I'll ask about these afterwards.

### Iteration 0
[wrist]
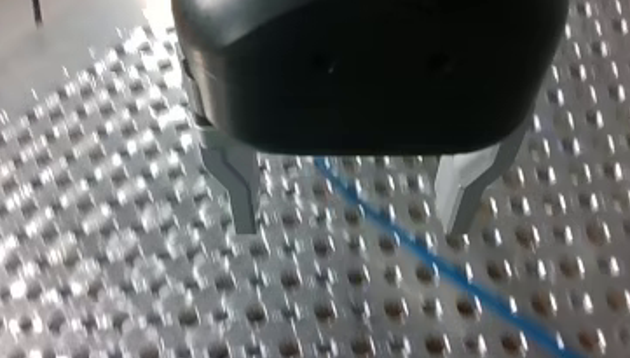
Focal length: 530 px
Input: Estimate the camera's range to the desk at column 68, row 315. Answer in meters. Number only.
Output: 0.225
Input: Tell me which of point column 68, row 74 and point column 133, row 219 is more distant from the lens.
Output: point column 68, row 74
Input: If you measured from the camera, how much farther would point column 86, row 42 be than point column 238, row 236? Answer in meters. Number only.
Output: 0.077

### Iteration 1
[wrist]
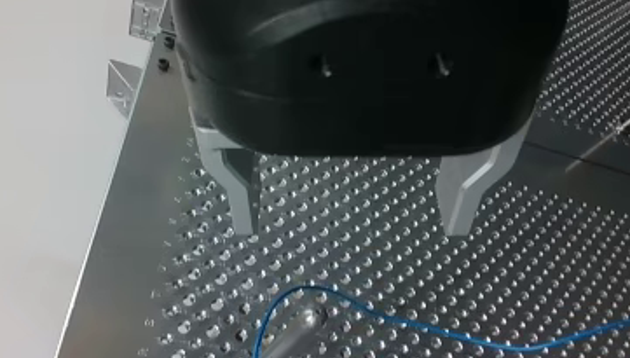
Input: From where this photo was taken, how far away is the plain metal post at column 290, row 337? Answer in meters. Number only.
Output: 0.243

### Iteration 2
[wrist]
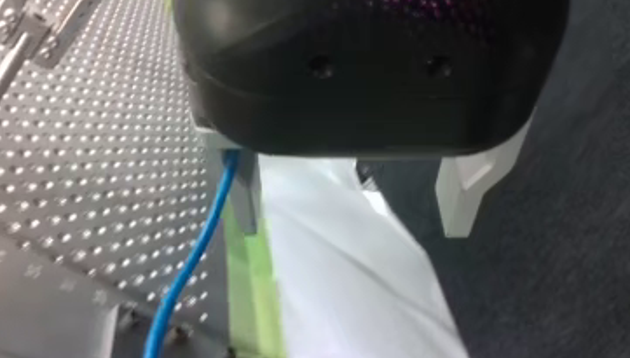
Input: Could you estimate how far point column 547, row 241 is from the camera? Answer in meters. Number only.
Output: 0.683
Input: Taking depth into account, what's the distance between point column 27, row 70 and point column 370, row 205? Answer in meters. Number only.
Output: 0.545
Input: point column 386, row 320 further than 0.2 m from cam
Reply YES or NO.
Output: YES

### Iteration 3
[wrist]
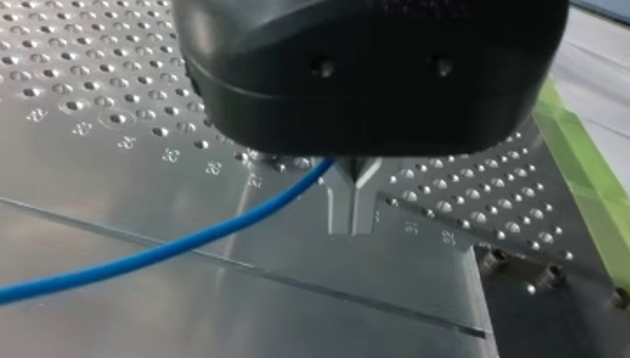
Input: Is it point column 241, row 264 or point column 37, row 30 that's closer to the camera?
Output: point column 241, row 264
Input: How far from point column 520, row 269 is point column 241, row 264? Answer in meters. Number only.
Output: 0.136
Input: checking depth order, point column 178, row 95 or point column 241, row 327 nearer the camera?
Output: point column 241, row 327
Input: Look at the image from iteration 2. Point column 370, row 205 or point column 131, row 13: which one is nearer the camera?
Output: point column 131, row 13

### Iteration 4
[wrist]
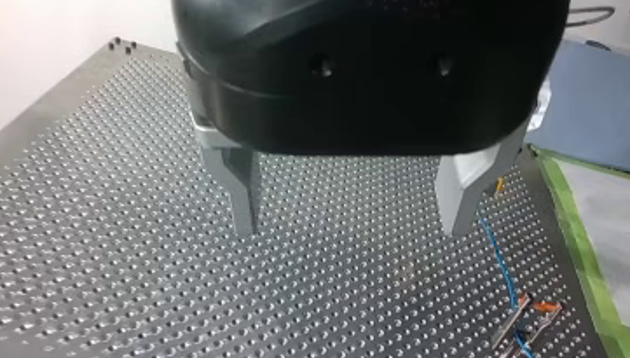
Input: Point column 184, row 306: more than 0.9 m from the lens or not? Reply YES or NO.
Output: NO
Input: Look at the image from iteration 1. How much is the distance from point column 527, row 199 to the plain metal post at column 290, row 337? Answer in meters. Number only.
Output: 0.401
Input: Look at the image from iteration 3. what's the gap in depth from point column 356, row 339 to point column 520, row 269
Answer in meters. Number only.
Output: 0.057
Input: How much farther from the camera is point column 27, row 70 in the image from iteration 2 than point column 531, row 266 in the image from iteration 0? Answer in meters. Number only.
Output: 0.207
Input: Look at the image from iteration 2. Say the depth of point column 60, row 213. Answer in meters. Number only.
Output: 0.338
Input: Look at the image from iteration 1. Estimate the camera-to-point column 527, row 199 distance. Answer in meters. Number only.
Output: 0.563
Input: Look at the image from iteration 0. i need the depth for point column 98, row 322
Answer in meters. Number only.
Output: 0.222
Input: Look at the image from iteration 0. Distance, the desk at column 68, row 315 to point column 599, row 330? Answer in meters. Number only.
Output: 0.214
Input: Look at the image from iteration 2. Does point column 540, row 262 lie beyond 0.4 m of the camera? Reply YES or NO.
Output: YES
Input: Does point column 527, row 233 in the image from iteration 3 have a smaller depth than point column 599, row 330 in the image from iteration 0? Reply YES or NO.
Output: NO
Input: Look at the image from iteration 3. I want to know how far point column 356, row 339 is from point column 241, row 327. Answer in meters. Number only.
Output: 0.044
